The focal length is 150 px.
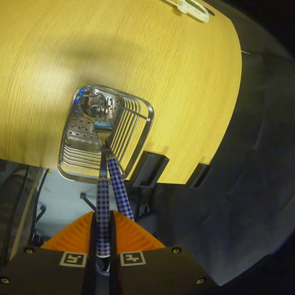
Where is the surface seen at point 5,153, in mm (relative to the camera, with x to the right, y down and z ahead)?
(-225, 9, 163)

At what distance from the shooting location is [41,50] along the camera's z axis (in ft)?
0.423

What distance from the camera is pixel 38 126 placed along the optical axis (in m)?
0.177

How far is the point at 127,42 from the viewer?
18.0cm

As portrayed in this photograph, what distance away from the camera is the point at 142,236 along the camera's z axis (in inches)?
3.56

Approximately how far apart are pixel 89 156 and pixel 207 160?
306 millimetres

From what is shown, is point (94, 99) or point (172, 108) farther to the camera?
point (172, 108)

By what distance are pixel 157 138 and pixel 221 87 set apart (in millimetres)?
222

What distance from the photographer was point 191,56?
23.8 centimetres

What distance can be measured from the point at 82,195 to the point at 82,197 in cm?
1.3

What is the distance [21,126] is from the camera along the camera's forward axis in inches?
6.43

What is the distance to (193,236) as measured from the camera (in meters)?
0.716

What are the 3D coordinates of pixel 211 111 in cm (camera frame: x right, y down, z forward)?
(15.4, -9.5, 31.7)

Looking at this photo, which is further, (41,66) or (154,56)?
(154,56)

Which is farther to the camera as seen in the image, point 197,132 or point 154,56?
point 197,132

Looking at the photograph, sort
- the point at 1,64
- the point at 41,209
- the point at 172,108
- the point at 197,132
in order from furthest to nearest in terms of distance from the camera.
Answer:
the point at 41,209 → the point at 197,132 → the point at 172,108 → the point at 1,64

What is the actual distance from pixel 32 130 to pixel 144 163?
205mm

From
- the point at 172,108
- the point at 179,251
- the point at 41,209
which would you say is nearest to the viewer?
the point at 179,251

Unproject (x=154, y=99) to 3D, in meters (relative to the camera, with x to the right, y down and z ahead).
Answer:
(0.016, -0.093, 0.244)

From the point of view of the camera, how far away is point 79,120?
19.8 cm

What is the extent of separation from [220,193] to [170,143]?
0.577 meters

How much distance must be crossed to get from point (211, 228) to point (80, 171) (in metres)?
0.778

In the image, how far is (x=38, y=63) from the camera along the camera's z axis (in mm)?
137
